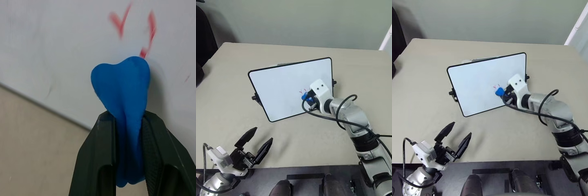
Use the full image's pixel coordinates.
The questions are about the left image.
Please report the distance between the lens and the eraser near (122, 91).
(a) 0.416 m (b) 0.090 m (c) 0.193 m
b

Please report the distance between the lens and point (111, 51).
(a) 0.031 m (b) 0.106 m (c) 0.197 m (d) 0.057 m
b

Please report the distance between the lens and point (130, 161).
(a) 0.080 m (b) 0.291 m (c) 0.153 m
a

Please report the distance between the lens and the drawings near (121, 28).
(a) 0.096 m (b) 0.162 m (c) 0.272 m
a

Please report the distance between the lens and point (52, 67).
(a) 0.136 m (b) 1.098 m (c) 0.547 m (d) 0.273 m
a

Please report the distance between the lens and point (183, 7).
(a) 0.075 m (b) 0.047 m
a

